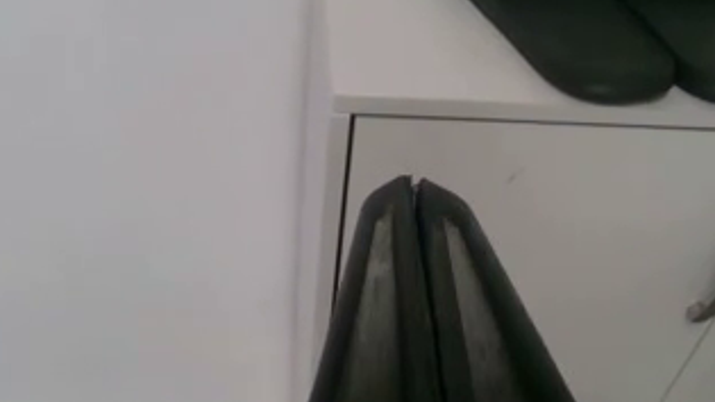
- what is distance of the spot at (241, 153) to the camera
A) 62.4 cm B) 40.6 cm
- A)
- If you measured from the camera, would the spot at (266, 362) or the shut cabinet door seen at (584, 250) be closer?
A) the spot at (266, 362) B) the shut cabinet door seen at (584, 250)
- B)
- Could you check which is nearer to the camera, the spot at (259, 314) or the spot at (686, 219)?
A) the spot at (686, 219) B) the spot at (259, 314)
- A)
